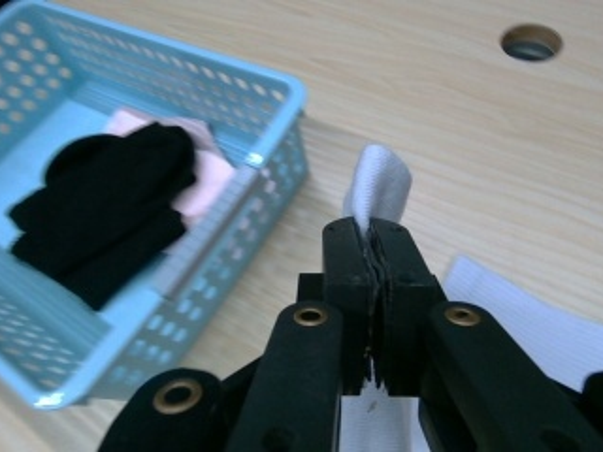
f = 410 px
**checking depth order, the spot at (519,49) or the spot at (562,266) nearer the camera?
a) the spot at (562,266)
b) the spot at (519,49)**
a) the spot at (562,266)

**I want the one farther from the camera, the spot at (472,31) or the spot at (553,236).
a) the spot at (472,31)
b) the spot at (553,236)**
a) the spot at (472,31)

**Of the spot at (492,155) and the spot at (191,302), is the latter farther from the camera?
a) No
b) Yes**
a) No

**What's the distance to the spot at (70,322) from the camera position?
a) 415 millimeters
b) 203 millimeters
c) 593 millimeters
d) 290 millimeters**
d) 290 millimeters

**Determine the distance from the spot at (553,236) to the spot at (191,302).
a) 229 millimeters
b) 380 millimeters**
a) 229 millimeters

